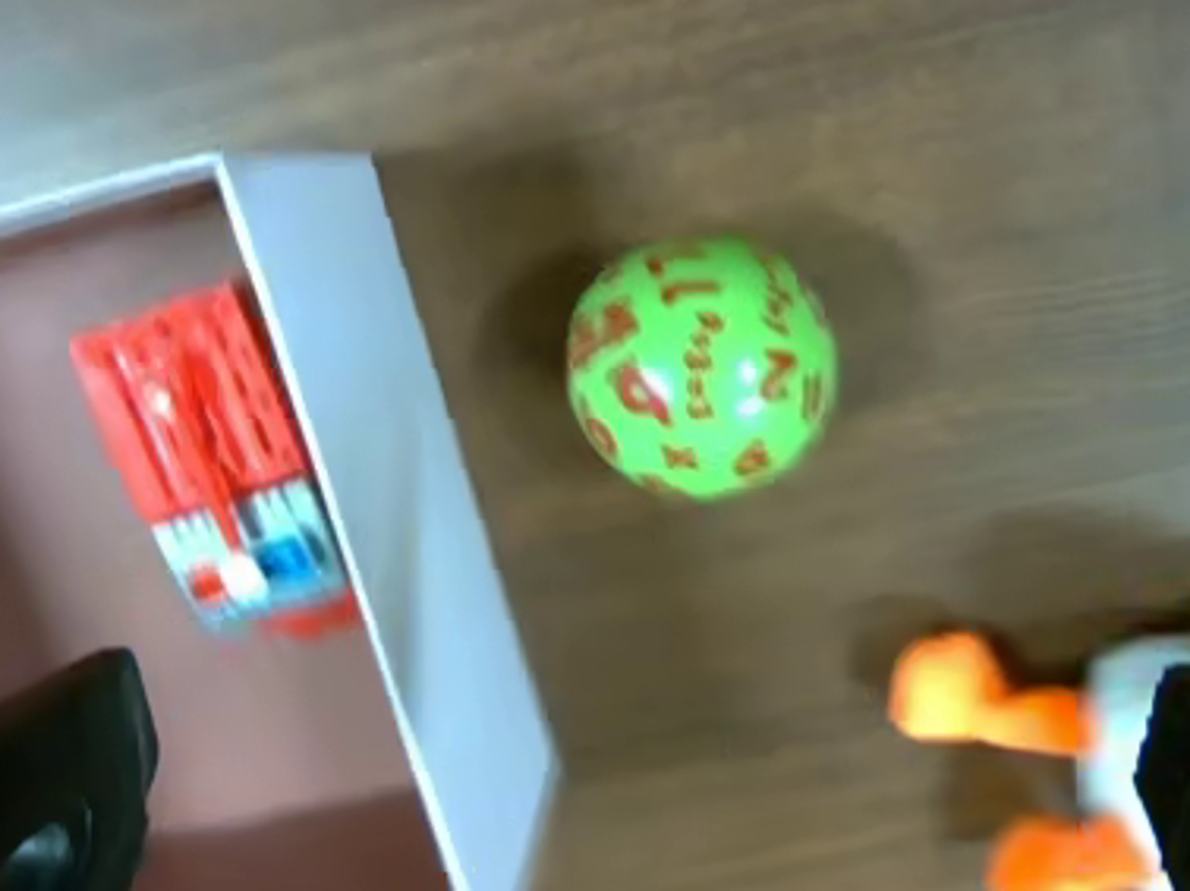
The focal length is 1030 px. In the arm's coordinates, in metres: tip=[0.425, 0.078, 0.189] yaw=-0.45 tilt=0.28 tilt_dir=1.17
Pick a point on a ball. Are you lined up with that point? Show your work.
Ball: at (697, 329)
Spot straight below the gripper: (676, 396)
Error right in the image ≈ 0.005 m
Error up in the image ≈ 0.015 m
Image right, in the arm's axes = (cos(yaw), sin(yaw)) = (cos(-0.45), sin(-0.45)) = (0.900, -0.435)
Image up, in the arm's axes = (-sin(yaw), cos(yaw)) = (0.435, 0.900)
Move = error right × image right + error up × image up = 0.005 × (0.900, -0.435) + 0.015 × (0.435, 0.900) = (0.011, 0.011) m
New position = tip + move = (0.425, 0.078) + (0.011, 0.011) = (0.436, 0.089) m
Distance to move = √(0.011² + 0.011²) = 0.016 m
Lined up (within 0.02 m)? 0.016 < 0.02, so yes
